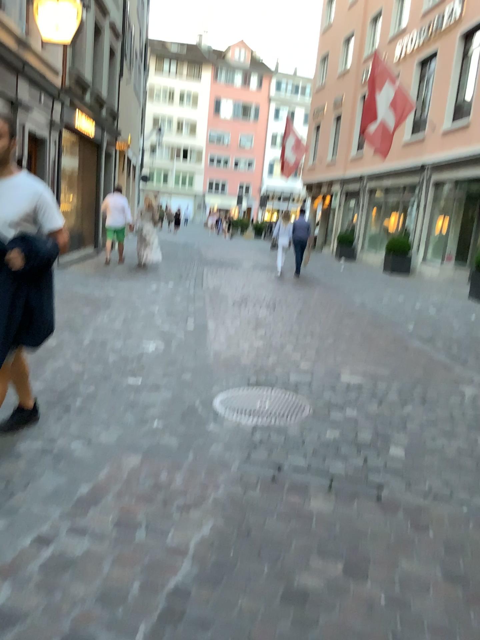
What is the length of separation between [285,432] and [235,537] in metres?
0.99

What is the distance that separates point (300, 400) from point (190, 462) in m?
1.05

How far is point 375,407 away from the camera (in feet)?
11.7

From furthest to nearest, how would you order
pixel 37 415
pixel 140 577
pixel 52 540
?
pixel 37 415, pixel 52 540, pixel 140 577

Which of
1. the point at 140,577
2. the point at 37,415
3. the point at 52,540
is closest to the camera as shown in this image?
the point at 140,577

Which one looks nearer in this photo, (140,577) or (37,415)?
(140,577)

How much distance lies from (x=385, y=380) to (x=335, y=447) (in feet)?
4.49

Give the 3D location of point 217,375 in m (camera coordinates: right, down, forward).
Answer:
(-0.17, 0.48, 4.12)

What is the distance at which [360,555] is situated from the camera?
7.14 feet

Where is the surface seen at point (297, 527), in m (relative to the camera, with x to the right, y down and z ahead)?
(0.26, 0.94, 2.34)

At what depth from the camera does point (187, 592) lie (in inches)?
75.1

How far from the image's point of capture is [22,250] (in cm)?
255

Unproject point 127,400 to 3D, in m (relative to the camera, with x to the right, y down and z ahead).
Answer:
(-0.74, 0.58, 3.54)

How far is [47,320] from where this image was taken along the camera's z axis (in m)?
2.69

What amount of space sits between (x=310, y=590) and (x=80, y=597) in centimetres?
82

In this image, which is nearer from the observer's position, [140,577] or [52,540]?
[140,577]

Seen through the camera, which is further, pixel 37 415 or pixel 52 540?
pixel 37 415

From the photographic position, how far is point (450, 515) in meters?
2.39

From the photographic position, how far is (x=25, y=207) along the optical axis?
101 inches

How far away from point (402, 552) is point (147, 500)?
1.13 m

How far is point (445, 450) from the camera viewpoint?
3.00 m

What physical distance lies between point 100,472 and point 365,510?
1301mm

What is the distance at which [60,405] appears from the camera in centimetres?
329
